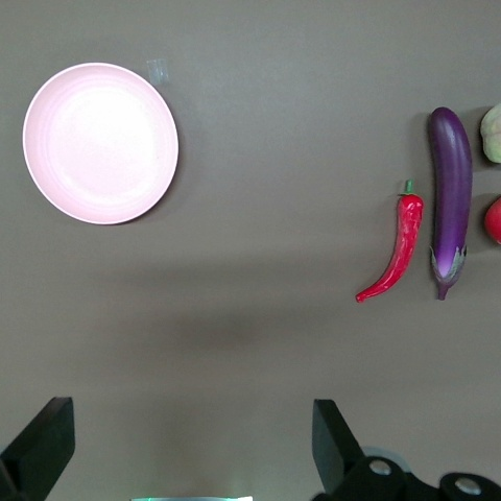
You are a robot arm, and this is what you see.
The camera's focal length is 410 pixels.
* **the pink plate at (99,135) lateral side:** Left.
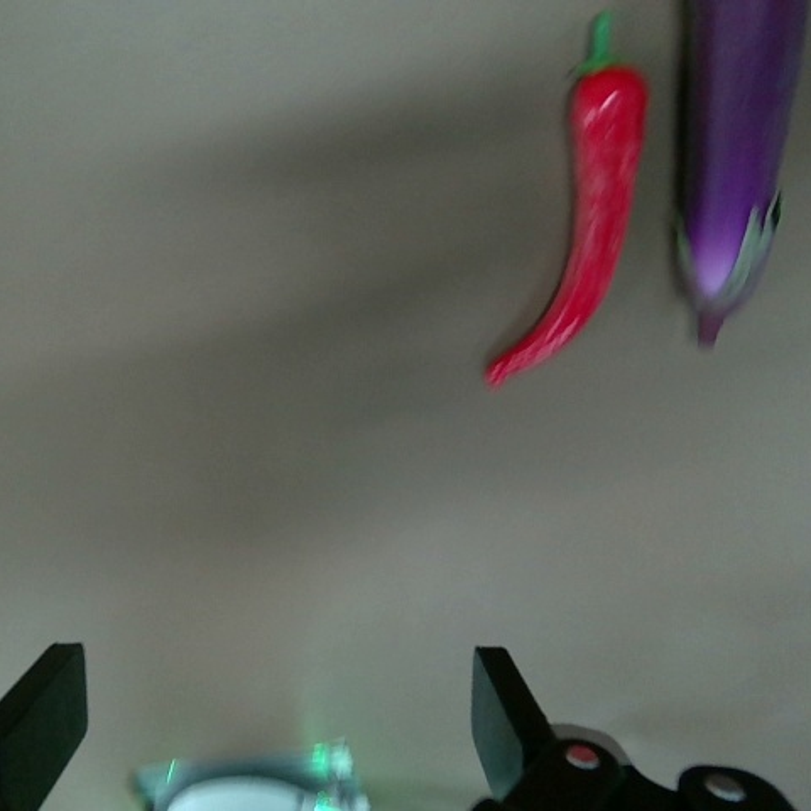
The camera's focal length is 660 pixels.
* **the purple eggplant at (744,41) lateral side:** Right.
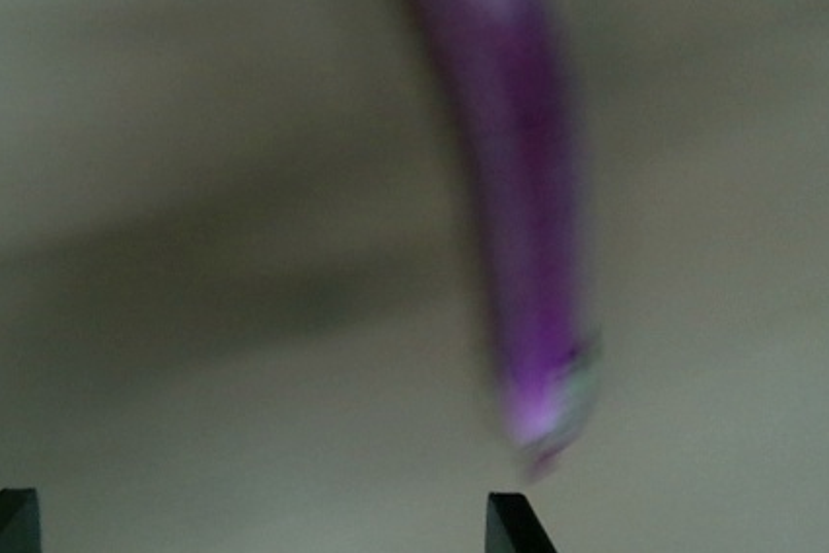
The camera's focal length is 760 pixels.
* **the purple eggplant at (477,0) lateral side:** Right.
